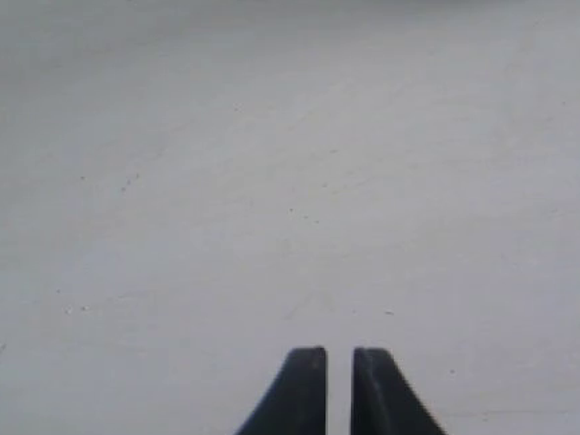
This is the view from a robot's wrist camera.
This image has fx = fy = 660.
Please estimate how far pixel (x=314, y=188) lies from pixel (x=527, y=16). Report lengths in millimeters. They're about 128 millimeters apart.
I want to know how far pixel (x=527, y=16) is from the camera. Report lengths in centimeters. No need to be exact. Looks like 30 centimeters.
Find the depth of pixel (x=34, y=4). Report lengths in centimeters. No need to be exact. That's 36 centimeters.
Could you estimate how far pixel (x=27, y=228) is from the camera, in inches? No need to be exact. 14 inches or so.
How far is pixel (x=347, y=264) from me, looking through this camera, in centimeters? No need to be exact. Approximately 32 centimeters.
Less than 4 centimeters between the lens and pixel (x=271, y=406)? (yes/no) No
